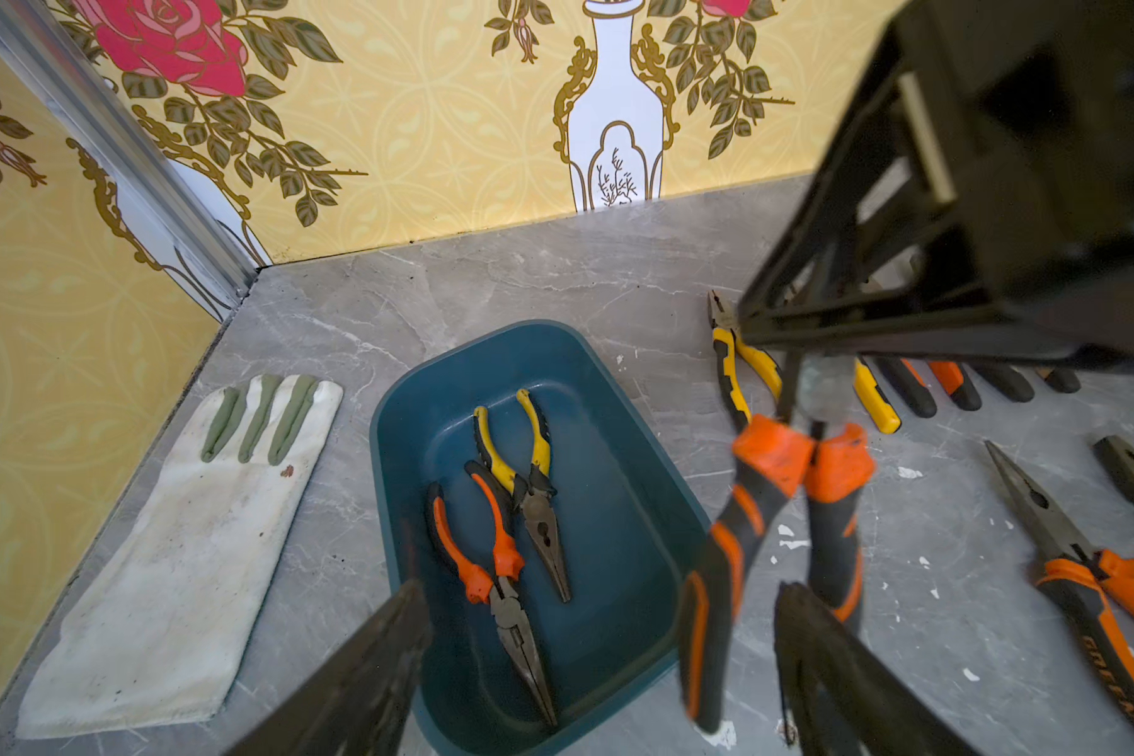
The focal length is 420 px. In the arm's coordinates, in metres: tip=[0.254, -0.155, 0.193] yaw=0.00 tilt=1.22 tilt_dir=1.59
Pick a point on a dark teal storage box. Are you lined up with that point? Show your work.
Dark teal storage box: pixel (613, 470)
Spot straight below the gripper: (616, 691)
Offset right in the image ≈ 0.002 m
Offset up in the image ≈ 0.136 m
Image right, in the arm's axes = (cos(yaw), sin(yaw)) = (cos(0.00), sin(0.00)) = (1.000, 0.000)
Image up, in the arm's axes = (-sin(yaw), cos(yaw)) = (0.000, 1.000)
Move = offset right × image right + offset up × image up = 0.002 × (1.000, 0.000) + 0.136 × (0.000, 1.000) = (0.002, 0.136) m
Goal = tip + move = (0.254, -0.155) + (0.002, 0.136) = (0.256, -0.019) m
Length of the move = √(0.002² + 0.136²) = 0.136 m
Lined up (within 0.02 m)? 0.136 ≥ 0.02, so no
